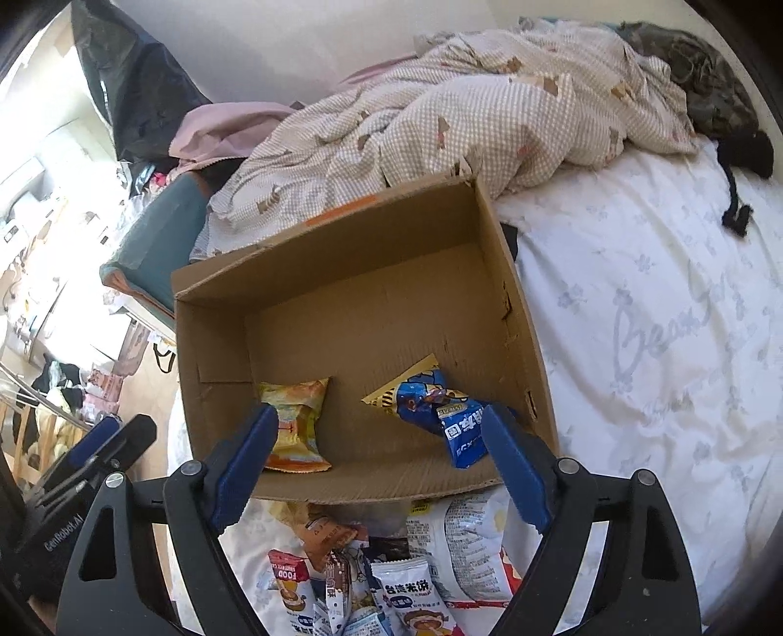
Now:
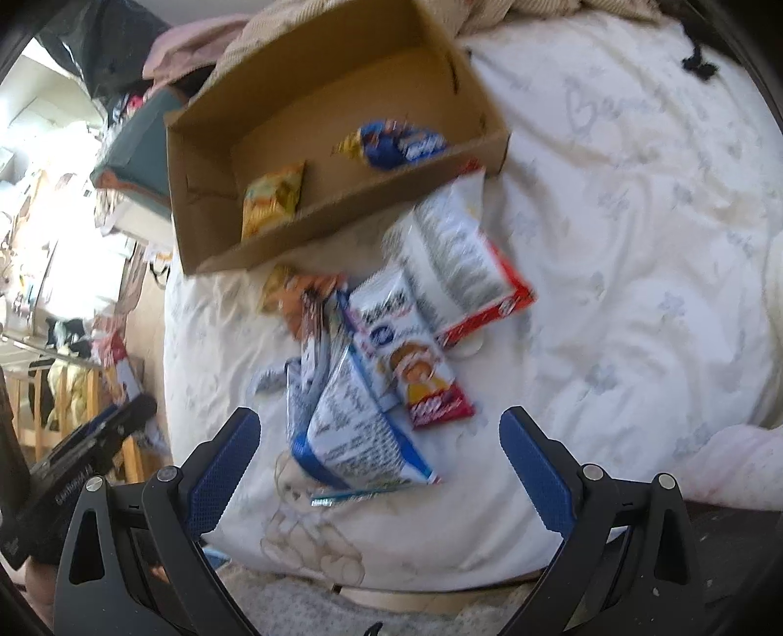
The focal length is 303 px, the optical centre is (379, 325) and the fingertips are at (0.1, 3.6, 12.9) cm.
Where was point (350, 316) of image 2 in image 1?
[372, 576]
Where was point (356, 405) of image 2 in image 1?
out of view
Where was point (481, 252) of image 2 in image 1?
[498, 575]
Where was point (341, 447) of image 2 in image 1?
out of view
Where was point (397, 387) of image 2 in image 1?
[408, 629]
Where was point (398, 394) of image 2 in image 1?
[408, 630]
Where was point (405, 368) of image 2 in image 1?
[417, 621]
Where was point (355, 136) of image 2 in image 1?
[391, 395]
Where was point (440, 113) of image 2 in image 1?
[483, 342]
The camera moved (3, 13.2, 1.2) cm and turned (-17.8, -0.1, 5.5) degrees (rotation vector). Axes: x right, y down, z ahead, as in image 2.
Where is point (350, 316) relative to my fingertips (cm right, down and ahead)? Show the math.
Match in image 1: (372, 576)
Lens distortion: too large to triangulate
Depth by eye ≈ 19.6 cm
Right of the camera = (x − centre x) × depth ÷ focal length = (350 − 379) × 19.6 ÷ 303 = -1.9 cm
Down from the camera = (y − centre y) × depth ÷ focal length = (316 − 325) × 19.6 ÷ 303 = -0.6 cm
Offset = (right, down, depth) − fingertips = (-1.9, -0.6, 19.6) − (0.1, 3.6, 12.9) = (-2.0, -4.2, 6.7) cm
Would closing now pinch that exact spot? no
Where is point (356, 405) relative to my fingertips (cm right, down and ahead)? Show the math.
Match in image 1: out of view, so can't triangulate
Depth by eye ≈ 16.0 cm
Right of the camera ≈ -1.2 cm
Down from the camera ≈ 4.4 cm
Offset = (right, down, depth) − fingertips = (-1.2, 4.4, 16.0) − (0.1, 3.6, 12.9) = (-1.3, 0.8, 3.1) cm
Would closing now pinch that exact spot? no
